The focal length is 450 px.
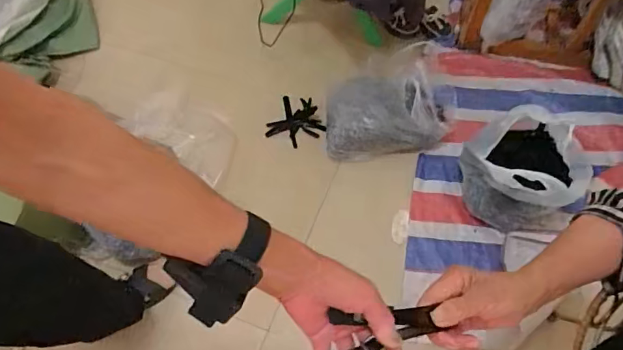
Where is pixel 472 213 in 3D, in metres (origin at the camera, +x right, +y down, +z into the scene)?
(0.369, 0.087, 1.037)

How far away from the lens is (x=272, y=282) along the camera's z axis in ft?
1.152

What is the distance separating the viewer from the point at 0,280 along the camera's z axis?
601 millimetres

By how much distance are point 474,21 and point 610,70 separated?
15.04 inches

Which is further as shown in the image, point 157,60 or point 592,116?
point 157,60

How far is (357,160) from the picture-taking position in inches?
45.81

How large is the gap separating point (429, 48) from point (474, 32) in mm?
127

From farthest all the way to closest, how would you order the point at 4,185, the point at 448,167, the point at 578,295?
the point at 448,167, the point at 578,295, the point at 4,185

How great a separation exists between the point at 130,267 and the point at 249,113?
504 mm

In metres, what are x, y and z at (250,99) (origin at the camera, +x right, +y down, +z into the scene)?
(-0.172, -0.216, 1.293)

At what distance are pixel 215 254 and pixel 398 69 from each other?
0.944 meters

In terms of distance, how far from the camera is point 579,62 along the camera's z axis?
1280 millimetres

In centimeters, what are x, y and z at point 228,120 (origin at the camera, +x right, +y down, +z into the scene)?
(-23.3, -15.5, 127.9)

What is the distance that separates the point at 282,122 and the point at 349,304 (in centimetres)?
89.4

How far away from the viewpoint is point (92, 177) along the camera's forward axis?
10.12 inches

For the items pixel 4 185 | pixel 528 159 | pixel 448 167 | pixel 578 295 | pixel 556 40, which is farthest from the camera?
pixel 556 40

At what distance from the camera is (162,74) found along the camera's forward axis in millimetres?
1467

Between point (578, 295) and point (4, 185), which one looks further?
point (578, 295)

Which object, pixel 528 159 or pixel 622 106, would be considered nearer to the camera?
pixel 528 159

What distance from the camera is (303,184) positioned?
1.169 meters

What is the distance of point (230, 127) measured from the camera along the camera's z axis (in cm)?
125.9

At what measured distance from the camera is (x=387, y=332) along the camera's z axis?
382 millimetres

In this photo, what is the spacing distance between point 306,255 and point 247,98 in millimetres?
996
